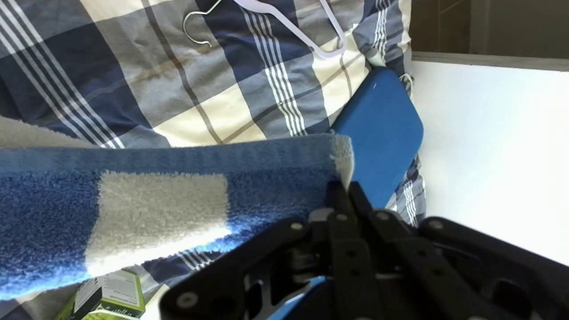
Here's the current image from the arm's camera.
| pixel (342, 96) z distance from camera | 0.68 m |
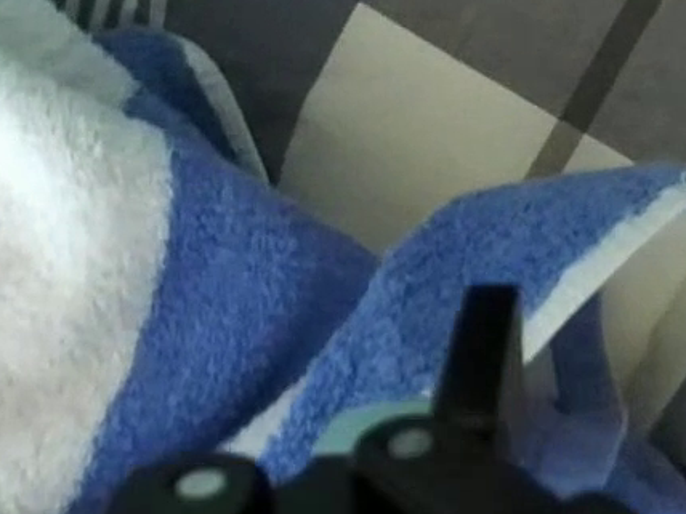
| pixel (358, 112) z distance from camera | 0.39 m |
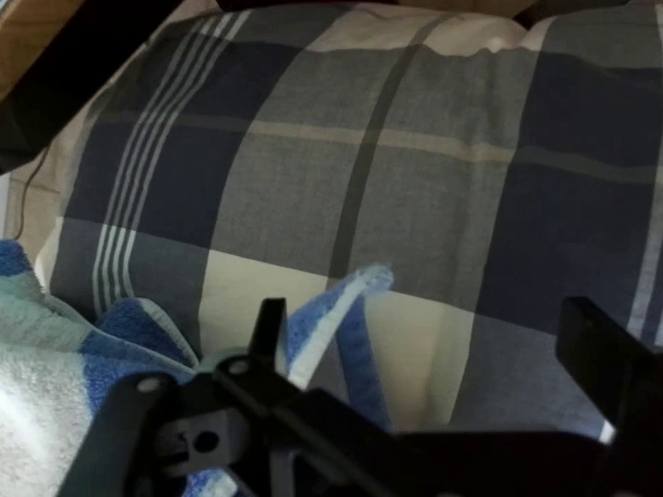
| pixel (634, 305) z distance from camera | 0.21 m |
